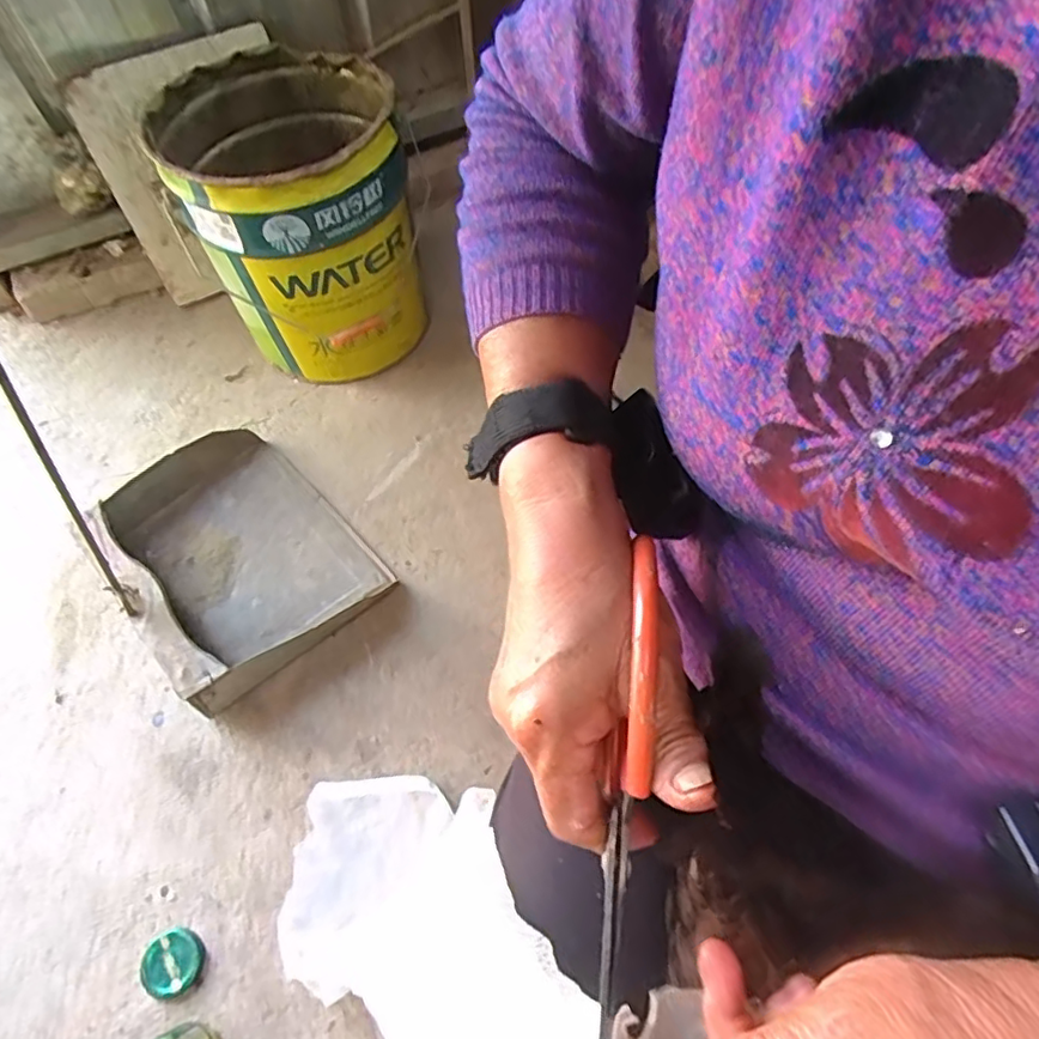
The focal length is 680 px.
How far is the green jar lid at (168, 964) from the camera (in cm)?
63.9
